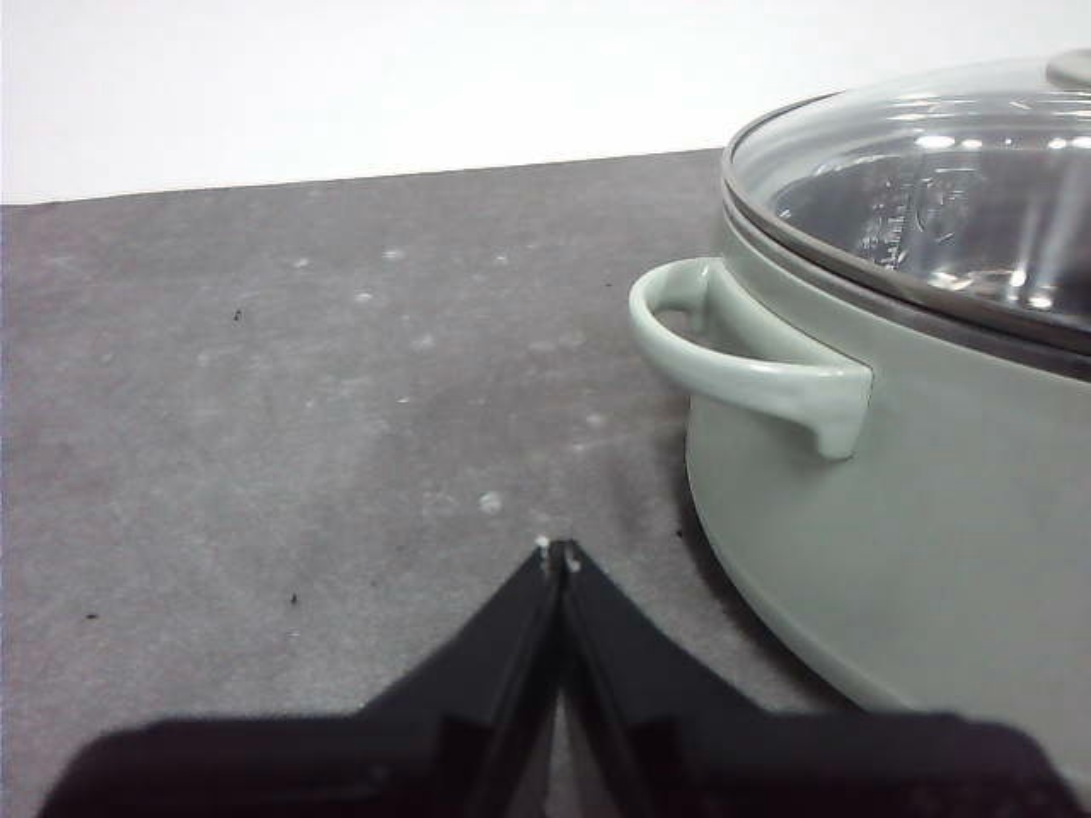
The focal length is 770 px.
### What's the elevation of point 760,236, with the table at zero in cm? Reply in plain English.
Measured up from the table, point 760,236 is at 13.5 centimeters.

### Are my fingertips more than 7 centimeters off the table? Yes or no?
Yes.

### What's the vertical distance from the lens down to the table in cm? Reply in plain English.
The lens's height over the table is 21.4 centimeters.

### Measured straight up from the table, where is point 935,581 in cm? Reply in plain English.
Relative to the table, the height of point 935,581 is 7.6 centimeters.

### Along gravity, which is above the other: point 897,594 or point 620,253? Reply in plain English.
Of point 897,594 and point 620,253, point 897,594 is higher.

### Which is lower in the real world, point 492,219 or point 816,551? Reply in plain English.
The one that's lower is point 492,219.

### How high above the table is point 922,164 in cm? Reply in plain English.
Relative to the table, the height of point 922,164 is 11.7 centimeters.

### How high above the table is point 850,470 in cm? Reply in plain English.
Measured up from the table, point 850,470 is at 9.4 centimeters.

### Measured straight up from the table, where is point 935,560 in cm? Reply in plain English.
Point 935,560 is 8.1 centimeters above the table.

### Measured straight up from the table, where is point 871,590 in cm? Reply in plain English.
Measured up from the table, point 871,590 is at 6.3 centimeters.

